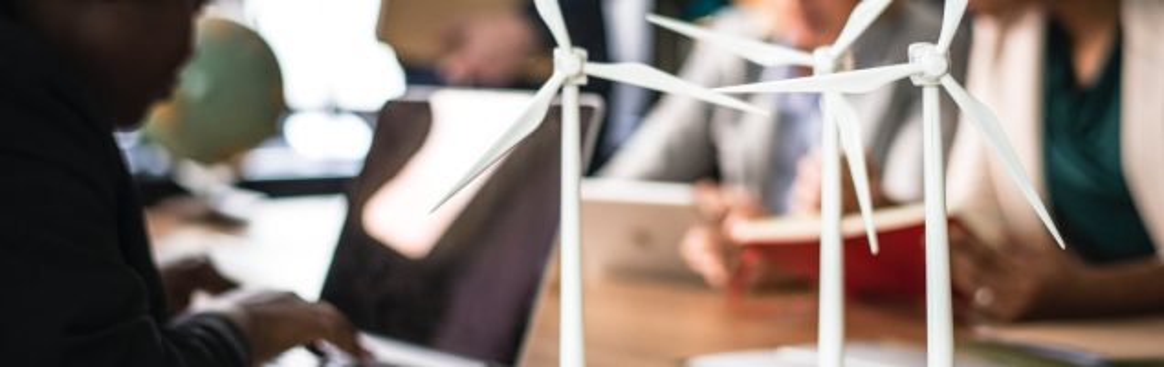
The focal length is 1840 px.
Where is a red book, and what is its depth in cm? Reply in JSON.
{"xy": [860, 261], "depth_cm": 181.8}
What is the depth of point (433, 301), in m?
1.519
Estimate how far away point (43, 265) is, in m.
1.260
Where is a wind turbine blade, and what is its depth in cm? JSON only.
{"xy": [831, 81], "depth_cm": 113.9}
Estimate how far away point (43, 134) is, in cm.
129.9
